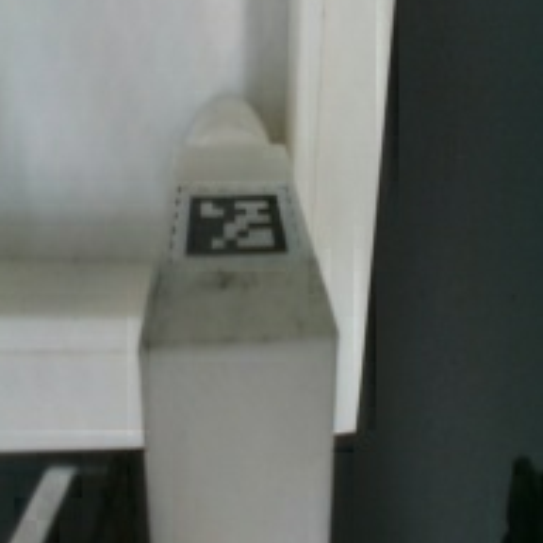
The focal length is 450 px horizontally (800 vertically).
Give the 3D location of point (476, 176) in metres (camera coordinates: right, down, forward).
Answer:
(0.082, -0.021, 0.176)

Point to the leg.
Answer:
(238, 323)

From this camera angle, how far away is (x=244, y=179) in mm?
115

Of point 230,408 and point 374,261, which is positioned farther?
point 374,261

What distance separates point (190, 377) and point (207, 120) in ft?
0.279

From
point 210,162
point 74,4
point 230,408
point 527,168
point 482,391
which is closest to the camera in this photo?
point 230,408

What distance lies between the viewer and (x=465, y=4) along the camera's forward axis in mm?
161

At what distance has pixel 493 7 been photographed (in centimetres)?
16.2

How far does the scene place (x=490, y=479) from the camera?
0.210 m

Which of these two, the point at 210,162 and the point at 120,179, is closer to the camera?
the point at 210,162

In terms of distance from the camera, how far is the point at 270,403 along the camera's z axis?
0.075 meters

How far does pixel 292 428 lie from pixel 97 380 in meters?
0.093

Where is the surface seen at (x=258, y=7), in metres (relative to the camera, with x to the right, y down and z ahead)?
(-0.004, -0.051, 0.152)

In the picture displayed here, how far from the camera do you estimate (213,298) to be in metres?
0.080

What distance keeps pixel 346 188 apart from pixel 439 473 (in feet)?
0.356

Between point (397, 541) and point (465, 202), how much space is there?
0.097 metres

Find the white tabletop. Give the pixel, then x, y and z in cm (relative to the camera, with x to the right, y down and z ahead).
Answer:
(83,125), at (-6.4, -2.8, 15.4)

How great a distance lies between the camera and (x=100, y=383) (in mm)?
148

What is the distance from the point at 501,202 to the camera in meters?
0.179
